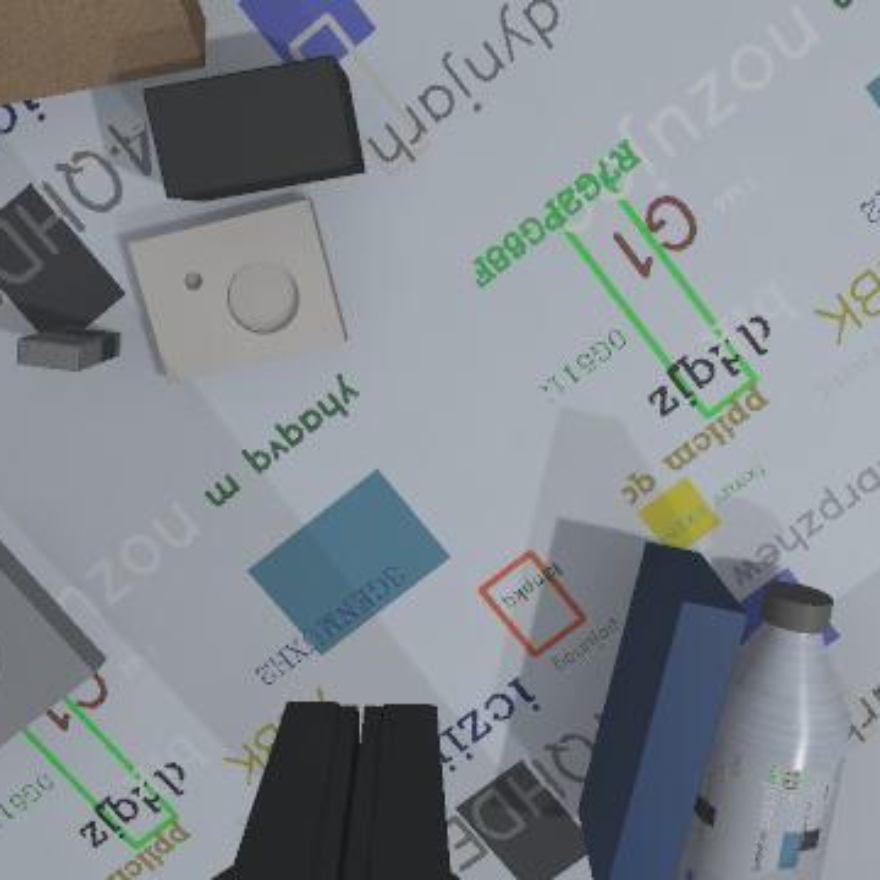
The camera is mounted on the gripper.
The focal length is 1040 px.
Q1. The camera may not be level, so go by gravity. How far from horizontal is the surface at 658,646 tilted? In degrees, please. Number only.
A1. 89

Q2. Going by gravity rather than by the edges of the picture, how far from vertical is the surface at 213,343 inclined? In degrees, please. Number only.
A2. 90

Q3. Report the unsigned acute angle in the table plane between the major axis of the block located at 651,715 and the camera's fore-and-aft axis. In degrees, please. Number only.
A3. 9

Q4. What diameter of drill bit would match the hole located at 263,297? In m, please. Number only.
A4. 0.032

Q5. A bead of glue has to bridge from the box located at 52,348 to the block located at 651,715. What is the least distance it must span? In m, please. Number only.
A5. 0.259

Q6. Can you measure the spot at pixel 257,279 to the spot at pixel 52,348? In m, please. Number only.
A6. 0.092

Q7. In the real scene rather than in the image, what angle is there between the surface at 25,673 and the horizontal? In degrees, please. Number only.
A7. 0

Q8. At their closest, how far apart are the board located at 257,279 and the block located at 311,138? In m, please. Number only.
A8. 0.007

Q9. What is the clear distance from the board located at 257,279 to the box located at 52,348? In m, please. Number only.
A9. 0.018

